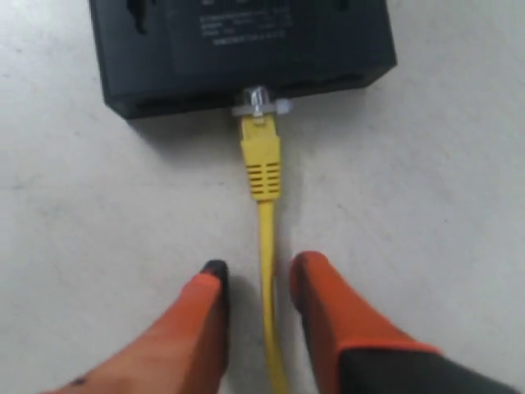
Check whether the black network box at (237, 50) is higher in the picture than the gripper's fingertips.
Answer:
yes
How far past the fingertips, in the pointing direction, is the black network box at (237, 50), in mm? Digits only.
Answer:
13
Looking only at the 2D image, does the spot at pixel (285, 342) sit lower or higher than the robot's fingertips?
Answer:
lower
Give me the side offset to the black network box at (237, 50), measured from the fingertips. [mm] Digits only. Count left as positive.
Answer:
+8
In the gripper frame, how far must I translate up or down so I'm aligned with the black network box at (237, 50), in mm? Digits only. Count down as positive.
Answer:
-68
